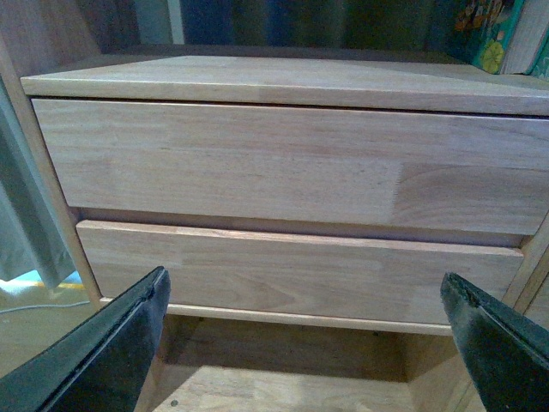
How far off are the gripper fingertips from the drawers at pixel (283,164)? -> The gap between the jaw tips and the drawers at pixel (283,164) is about 27.0 centimeters.
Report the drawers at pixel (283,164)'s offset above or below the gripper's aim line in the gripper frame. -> In the end effector's frame, the vertical correction needed to align with the drawers at pixel (283,164) is 7.0 centimeters down.
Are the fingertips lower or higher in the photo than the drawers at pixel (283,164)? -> The fingertips are lower in the photo.
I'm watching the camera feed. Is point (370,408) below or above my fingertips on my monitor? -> Point (370,408) appears below the fingertips in the image.
